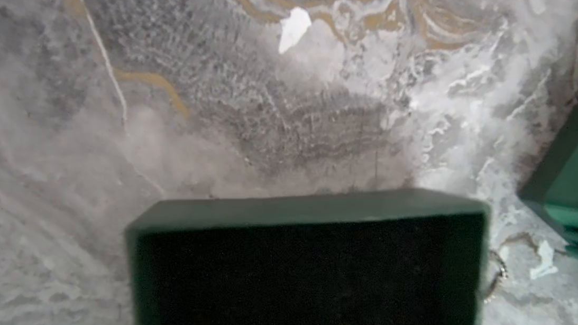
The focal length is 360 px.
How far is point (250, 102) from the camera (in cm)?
9.9
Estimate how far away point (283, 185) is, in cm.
10.5
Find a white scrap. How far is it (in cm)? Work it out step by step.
Pixel: (295, 24)
Opposite edges: (279, 42), (307, 12)
Size in the image = √((307 − 279)² + (42 − 12)²) = 41 px
Physical size ≈ 1.1 cm
Depth = focal length × physical size / size in the image = 360 × 1.1 / 41 = 9.7 cm
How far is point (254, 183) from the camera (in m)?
0.103
